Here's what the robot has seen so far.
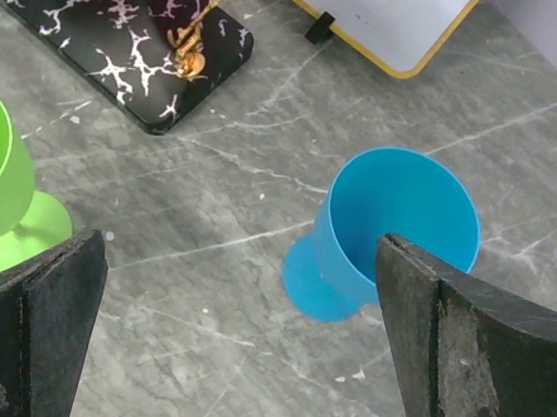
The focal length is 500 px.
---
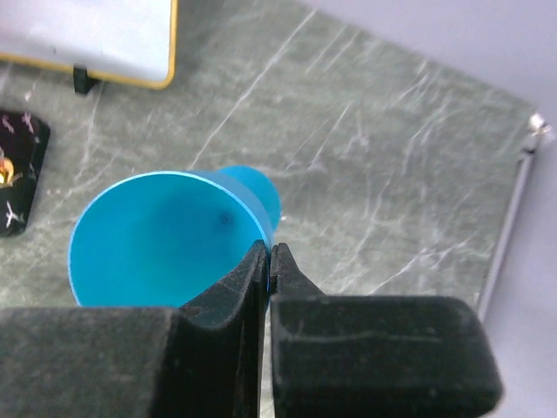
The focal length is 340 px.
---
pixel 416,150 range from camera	43.7 centimetres.
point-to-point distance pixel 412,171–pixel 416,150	2.8 centimetres.
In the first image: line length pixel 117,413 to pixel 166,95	25.7 centimetres.
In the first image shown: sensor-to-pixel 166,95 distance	42.6 centimetres.
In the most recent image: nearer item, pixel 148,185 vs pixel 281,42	Pixel 148,185.
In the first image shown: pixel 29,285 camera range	9.6 centimetres.
